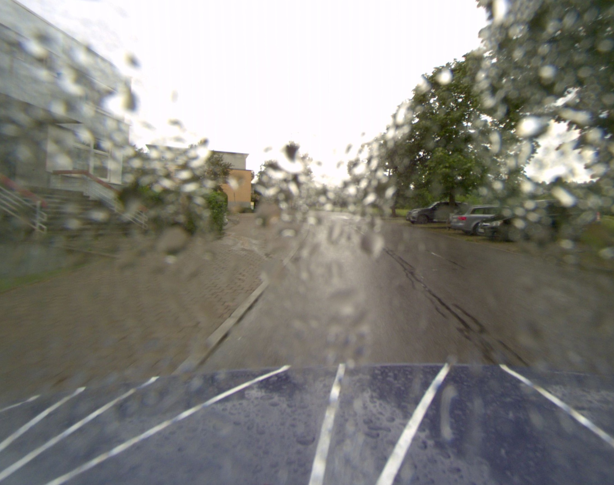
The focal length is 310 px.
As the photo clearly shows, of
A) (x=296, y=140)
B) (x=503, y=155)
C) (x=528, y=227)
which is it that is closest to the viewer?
(x=528, y=227)

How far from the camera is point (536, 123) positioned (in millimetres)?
8779

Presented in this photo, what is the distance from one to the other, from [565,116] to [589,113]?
602mm

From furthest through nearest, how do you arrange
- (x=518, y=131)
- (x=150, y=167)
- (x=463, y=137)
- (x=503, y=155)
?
1. (x=150, y=167)
2. (x=463, y=137)
3. (x=503, y=155)
4. (x=518, y=131)

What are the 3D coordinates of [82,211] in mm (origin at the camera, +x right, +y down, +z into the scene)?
(-7893, -1196, 12199)

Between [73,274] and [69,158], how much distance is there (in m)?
9.61

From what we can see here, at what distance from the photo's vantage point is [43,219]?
10.5 meters

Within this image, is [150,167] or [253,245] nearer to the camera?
[253,245]

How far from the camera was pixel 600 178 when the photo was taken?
9069 millimetres

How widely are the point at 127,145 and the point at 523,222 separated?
19.5 meters

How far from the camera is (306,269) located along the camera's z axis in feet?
27.5

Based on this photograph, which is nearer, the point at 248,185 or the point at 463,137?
the point at 463,137

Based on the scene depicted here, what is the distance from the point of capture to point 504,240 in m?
11.1

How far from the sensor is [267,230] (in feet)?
65.1

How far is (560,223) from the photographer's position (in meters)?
10.6

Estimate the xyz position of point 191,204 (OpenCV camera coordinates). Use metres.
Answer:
(-4.53, -1.60, 13.17)

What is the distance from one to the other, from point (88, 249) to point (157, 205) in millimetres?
6243

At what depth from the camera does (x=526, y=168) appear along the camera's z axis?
16912 millimetres

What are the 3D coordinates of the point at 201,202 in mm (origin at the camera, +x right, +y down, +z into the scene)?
(-4431, -1783, 14042)

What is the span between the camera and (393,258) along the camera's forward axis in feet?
30.0

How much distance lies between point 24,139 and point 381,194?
2934 centimetres

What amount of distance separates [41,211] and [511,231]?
1479 centimetres

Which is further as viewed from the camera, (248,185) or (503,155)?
(248,185)
